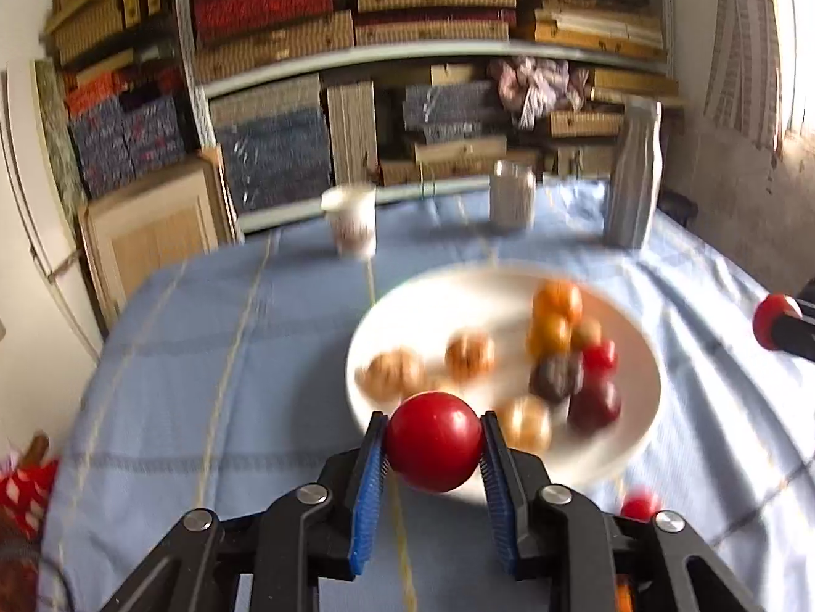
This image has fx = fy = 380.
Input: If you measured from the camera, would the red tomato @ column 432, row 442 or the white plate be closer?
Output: the red tomato
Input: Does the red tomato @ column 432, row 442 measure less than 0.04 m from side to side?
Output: yes
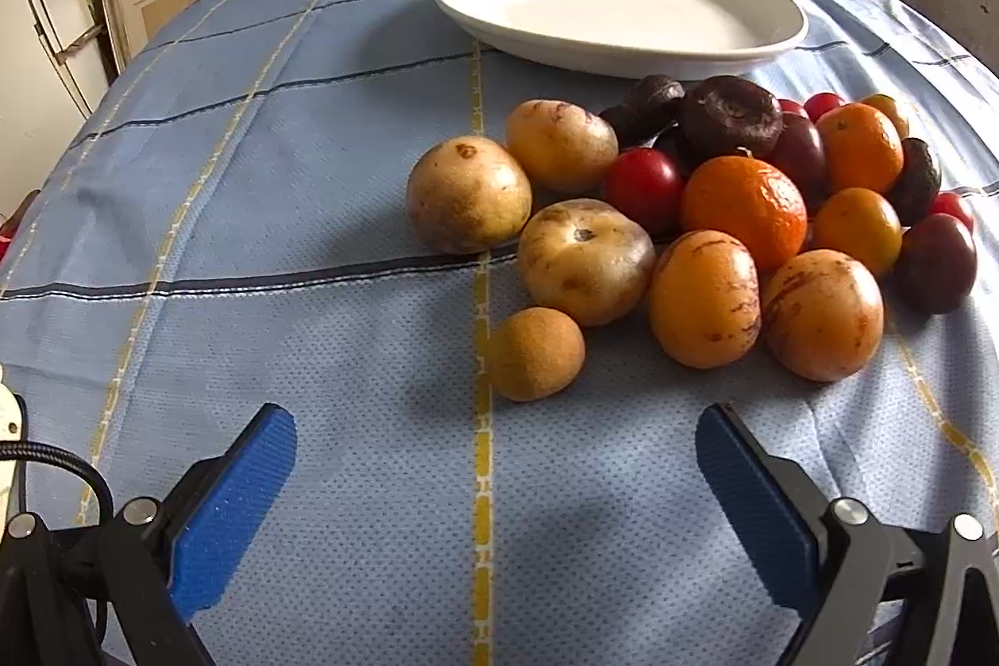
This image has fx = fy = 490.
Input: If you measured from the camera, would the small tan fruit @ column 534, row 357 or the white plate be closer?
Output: the small tan fruit
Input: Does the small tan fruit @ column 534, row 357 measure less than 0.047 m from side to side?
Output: yes
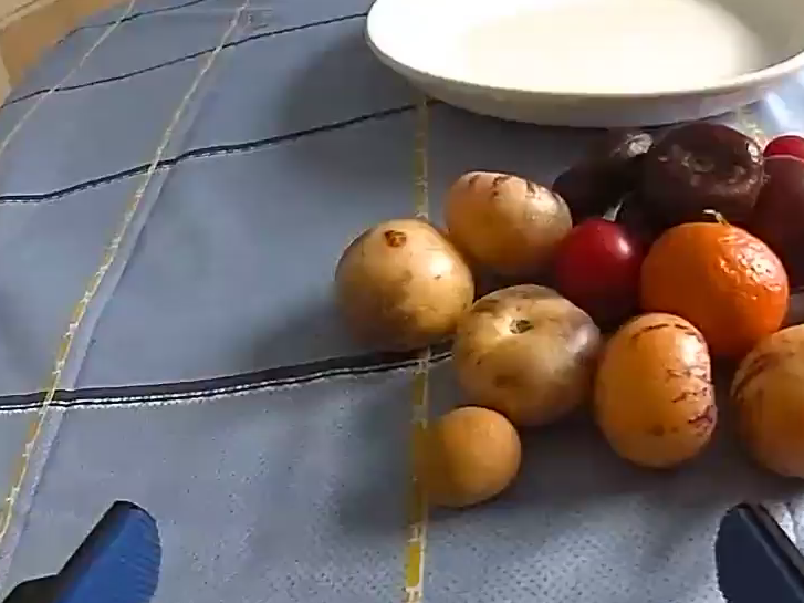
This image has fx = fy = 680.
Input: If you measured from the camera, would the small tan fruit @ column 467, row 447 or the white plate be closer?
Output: the small tan fruit
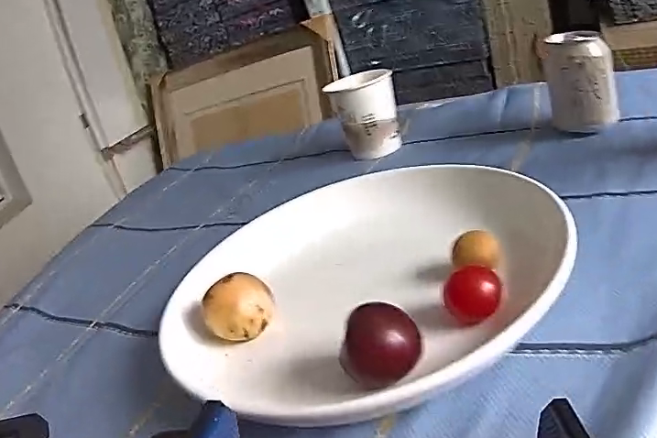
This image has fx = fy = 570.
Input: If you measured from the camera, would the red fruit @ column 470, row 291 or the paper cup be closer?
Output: the red fruit
